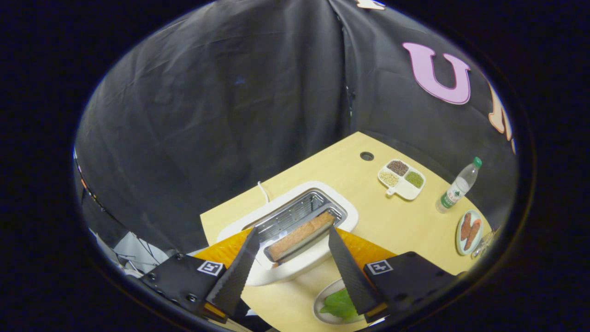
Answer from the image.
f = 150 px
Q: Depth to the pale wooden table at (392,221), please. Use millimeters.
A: 330 mm.
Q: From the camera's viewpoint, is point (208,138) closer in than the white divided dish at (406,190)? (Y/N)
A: N.
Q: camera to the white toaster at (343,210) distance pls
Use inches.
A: 8 in.
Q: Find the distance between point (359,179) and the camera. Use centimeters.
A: 46 cm.
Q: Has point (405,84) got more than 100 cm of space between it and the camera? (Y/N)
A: N.
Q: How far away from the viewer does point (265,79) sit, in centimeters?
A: 52 cm.
